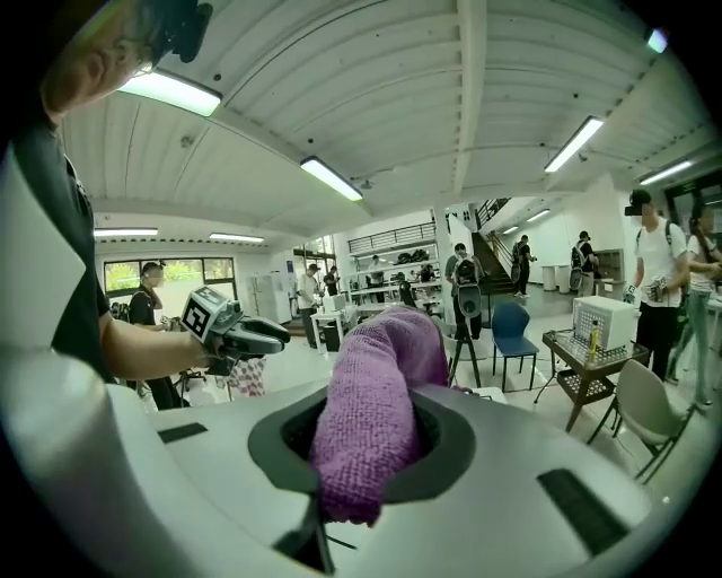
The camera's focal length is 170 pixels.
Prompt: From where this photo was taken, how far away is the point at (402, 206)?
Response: 3.75 m

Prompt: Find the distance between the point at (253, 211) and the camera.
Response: 3.04 m

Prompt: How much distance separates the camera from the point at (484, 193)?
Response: 3.00 m

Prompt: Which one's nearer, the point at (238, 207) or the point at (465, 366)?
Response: The point at (465, 366)

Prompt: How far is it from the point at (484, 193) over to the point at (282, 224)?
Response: 4.91 m

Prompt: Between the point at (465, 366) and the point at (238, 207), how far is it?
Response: 4.70 m

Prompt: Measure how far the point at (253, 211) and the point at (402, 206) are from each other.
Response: 3.34 m

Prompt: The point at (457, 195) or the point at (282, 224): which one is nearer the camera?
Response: The point at (457, 195)

